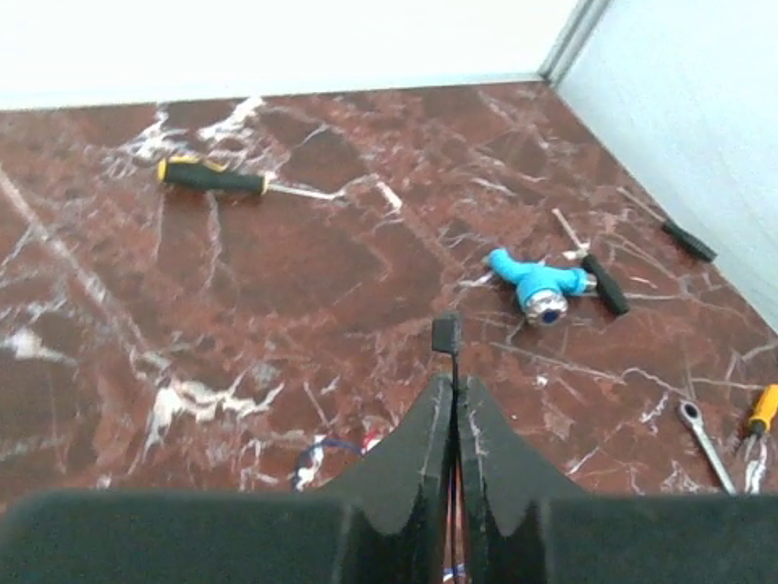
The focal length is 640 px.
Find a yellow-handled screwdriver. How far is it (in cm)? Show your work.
Pixel: (180, 169)
Endpoints: (159, 165), (332, 200)
Apparent size = √((332 - 159)² + (200 - 165)²) = 177 px
True size ≈ 14.6 cm
Depth = focal length × true size / apparent size = 640 × 14.6 / 177 = 52.8 cm
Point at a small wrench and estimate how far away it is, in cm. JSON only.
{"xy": [689, 414], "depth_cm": 58.9}
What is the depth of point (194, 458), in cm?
39.0
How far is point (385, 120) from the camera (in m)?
0.683
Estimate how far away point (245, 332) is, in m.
0.458
